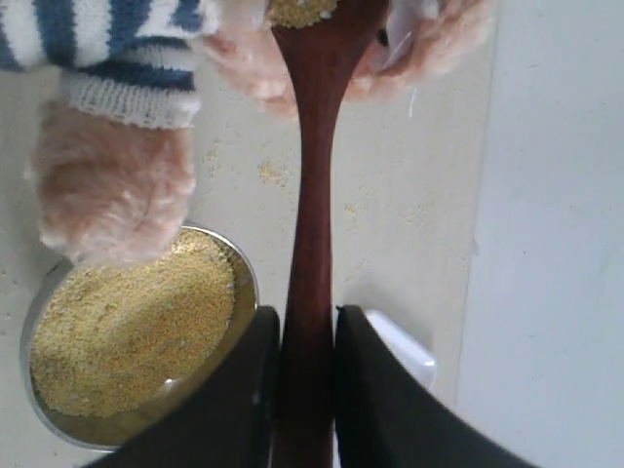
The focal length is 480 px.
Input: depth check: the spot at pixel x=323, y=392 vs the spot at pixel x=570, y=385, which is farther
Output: spot at pixel x=570, y=385
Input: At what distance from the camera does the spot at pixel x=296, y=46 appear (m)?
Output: 0.127
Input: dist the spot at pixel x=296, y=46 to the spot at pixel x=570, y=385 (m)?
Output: 0.565
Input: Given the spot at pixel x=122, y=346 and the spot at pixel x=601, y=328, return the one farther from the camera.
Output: spot at pixel x=601, y=328
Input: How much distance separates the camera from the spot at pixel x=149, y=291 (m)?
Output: 0.295
